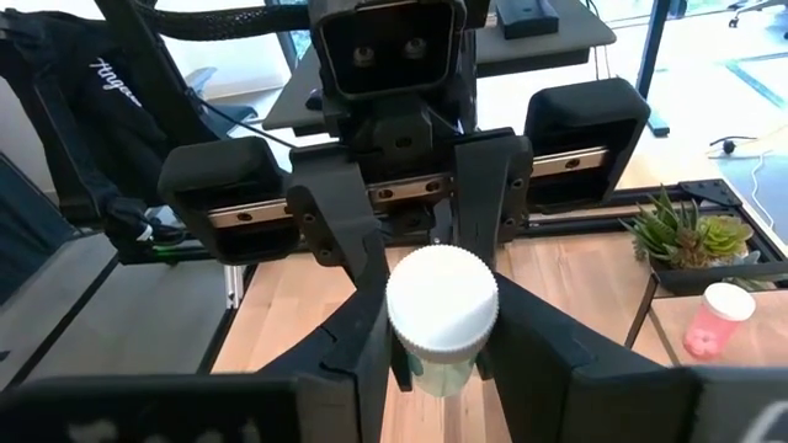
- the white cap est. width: 24 mm
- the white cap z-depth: 89 mm
